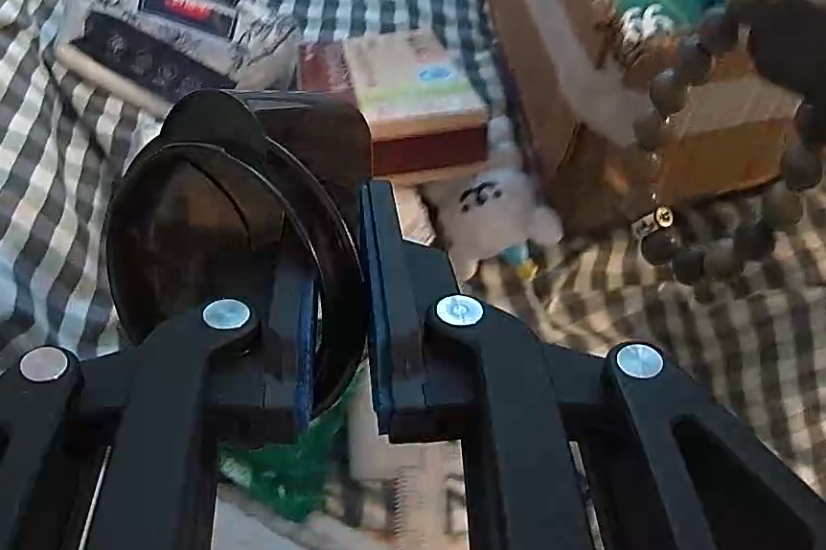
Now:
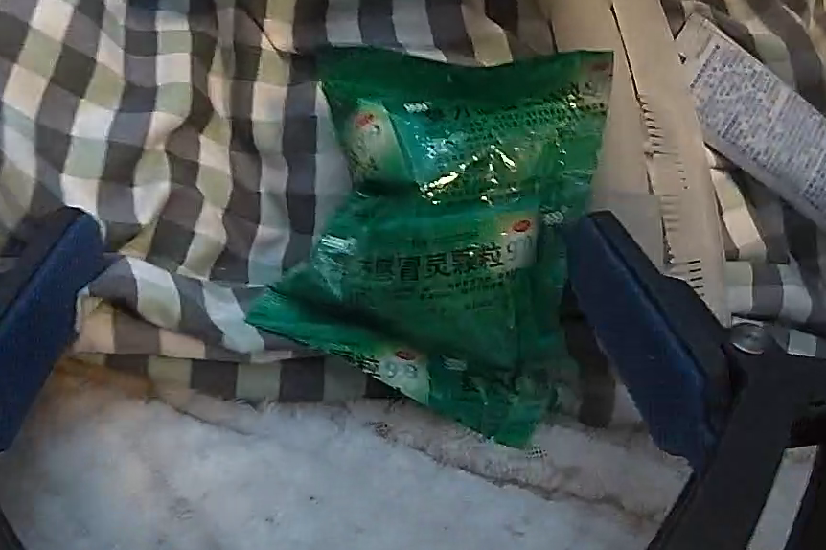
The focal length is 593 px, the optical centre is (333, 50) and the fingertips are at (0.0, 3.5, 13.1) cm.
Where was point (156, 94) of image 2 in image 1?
[114, 296]
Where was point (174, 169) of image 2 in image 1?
[121, 340]
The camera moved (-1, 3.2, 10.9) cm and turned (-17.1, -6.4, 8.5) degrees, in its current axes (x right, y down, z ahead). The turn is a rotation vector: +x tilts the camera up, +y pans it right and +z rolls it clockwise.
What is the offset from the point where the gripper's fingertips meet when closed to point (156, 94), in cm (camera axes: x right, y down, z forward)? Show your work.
Same point in image 1: (114, 296)
Lens distortion: too large to triangulate
Estimated depth ~ 14.4 cm
Right of the camera = (x - centre x) * depth / focal length = (156 - 333) * 14.4 / 593 = -4.3 cm
Down from the camera = (y - centre y) * depth / focal length = (94 - 50) * 14.4 / 593 = 1.1 cm
Offset = (right, down, depth) - fingertips = (-4.3, 1.1, 14.4) - (0.0, 3.5, 13.1) = (-4.3, -2.4, 1.3) cm
If I closed now, would that point be between the fingertips? no
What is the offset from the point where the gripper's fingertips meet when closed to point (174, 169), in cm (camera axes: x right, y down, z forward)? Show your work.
Same point in image 1: (121, 340)
Lens distortion: too large to triangulate
Estimated depth ~ 13.7 cm
Right of the camera = (x - centre x) * depth / focal length = (174 - 333) * 13.7 / 593 = -3.7 cm
Down from the camera = (y - centre y) * depth / focal length = (169 - 50) * 13.7 / 593 = 2.7 cm
Offset = (right, down, depth) - fingertips = (-3.7, 2.7, 13.7) - (0.0, 3.5, 13.1) = (-3.7, -0.8, 0.6) cm
If I closed now, would that point be between the fingertips? maybe
